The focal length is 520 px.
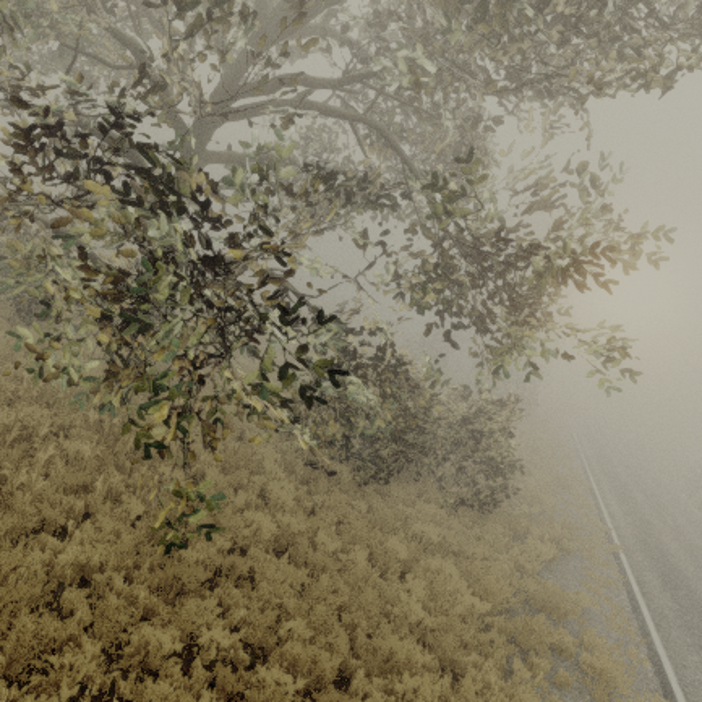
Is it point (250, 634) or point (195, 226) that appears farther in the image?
point (250, 634)

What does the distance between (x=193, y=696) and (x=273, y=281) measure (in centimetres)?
489

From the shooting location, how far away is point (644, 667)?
1097 centimetres

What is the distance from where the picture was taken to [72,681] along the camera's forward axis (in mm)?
5280

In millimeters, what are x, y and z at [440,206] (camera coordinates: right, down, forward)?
(1116, -1808, 6549)

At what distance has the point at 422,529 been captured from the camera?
1183 centimetres

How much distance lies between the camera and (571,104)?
9.51m

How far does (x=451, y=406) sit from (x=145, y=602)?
10104 mm

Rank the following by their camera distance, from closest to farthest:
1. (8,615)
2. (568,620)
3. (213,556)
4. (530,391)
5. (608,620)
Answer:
(8,615)
(213,556)
(568,620)
(608,620)
(530,391)

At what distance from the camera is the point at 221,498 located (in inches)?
233

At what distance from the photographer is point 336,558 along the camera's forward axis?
976 centimetres

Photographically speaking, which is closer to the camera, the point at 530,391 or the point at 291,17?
the point at 291,17

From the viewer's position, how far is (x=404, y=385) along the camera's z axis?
11588 mm

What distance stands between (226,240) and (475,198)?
3.54m

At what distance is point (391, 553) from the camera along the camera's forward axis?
10682 millimetres

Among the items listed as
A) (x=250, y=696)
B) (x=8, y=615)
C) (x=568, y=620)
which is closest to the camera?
(x=8, y=615)

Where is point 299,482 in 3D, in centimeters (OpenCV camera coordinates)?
(-126, 318, 1251)

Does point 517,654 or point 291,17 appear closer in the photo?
point 517,654

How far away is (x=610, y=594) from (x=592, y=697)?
5.67m

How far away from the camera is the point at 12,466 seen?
7.31 metres

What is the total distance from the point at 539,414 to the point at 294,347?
27.5m

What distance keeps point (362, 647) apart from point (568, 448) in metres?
31.0
